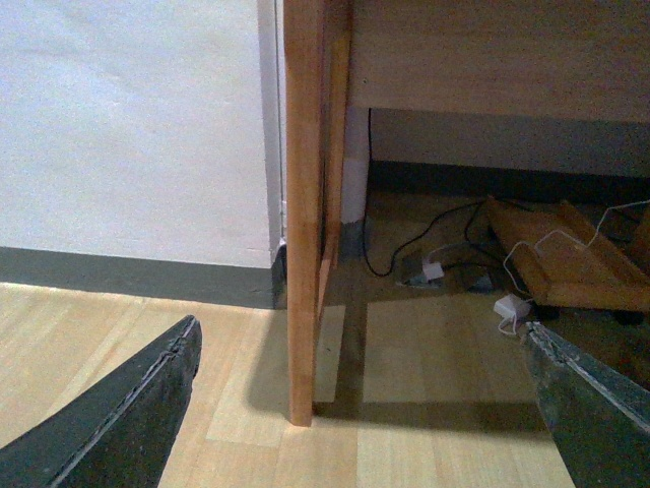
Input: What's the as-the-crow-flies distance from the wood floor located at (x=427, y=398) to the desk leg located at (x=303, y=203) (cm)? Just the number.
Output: 46.3
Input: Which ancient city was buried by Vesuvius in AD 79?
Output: Pompeii
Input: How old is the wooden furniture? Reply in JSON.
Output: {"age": null, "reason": "can't tell from the photo"}
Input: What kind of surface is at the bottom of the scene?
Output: A light wood floor
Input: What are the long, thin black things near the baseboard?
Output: Cables
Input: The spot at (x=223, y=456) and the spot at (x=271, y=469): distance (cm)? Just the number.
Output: 8.0
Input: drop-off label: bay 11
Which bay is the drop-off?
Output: The drop-off is bay 11.
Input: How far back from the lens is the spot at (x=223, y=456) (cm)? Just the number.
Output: 63.1
